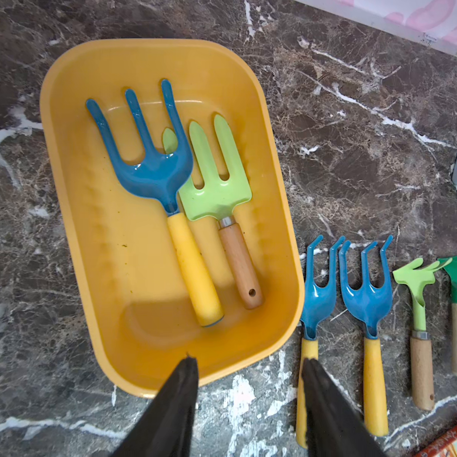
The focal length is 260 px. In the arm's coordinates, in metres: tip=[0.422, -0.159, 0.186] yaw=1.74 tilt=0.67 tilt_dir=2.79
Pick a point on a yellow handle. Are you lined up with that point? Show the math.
Yellow handle: pixel (195, 270)
Where the gripper would land if lowered vertically: (191, 302)
Offset right in the image ≈ 0.004 m
Offset up in the image ≈ 0.027 m
Image right, in the arm's axes = (cos(yaw), sin(yaw)) = (cos(1.74), sin(1.74)) = (-0.168, 0.986)
Image up, in the arm's axes = (-sin(yaw), cos(yaw)) = (-0.986, -0.168)
Move = offset right * image right + offset up * image up = 0.004 * (-0.168, 0.986) + 0.027 * (-0.986, -0.168) = (-0.027, -0.001) m
New position = tip + move = (0.422, -0.159) + (-0.027, -0.001) = (0.395, -0.160) m
Distance to move = sqrt((-0.027)^2 + (-0.001)^2) = 0.027 m
Lined up (within 0.02 m)? 0.027 >= 0.02, so no
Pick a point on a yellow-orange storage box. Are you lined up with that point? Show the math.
Yellow-orange storage box: pixel (114, 257)
Where the gripper would land if lowered vertically: (191, 302)
Offset right in the image ≈ -0.065 m
Offset up in the image ≈ 0.039 m
Image right, in the arm's axes = (cos(yaw), sin(yaw)) = (cos(1.74), sin(1.74)) = (-0.168, 0.986)
Image up, in the arm's axes = (-sin(yaw), cos(yaw)) = (-0.986, -0.168)
Move = offset right * image right + offset up * image up = -0.065 * (-0.168, 0.986) + 0.039 * (-0.986, -0.168) = (-0.028, -0.071) m
New position = tip + move = (0.422, -0.159) + (-0.028, -0.071) = (0.394, -0.230) m
Distance to move = sqrt((-0.028)^2 + (-0.071)^2) = 0.076 m
Lined up (within 0.02 m)? 0.076 >= 0.02, so no
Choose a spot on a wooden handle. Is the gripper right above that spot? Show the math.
Wooden handle: pixel (216, 190)
Where the gripper would land if lowered vertically: (191, 302)
Offset right in the image ≈ 0.023 m
Offset up in the image ≈ 0.101 m
Image right, in the arm's axes = (cos(yaw), sin(yaw)) = (cos(1.74), sin(1.74)) = (-0.168, 0.986)
Image up, in the arm's axes = (-sin(yaw), cos(yaw)) = (-0.986, -0.168)
Move = offset right * image right + offset up * image up = 0.023 * (-0.168, 0.986) + 0.101 * (-0.986, -0.168) = (-0.103, 0.006) m
New position = tip + move = (0.422, -0.159) + (-0.103, 0.006) = (0.319, -0.153) m
Distance to move = sqrt((-0.103)^2 + 0.006^2) = 0.103 m
Lined up (within 0.02 m)? 0.103 >= 0.02, so no
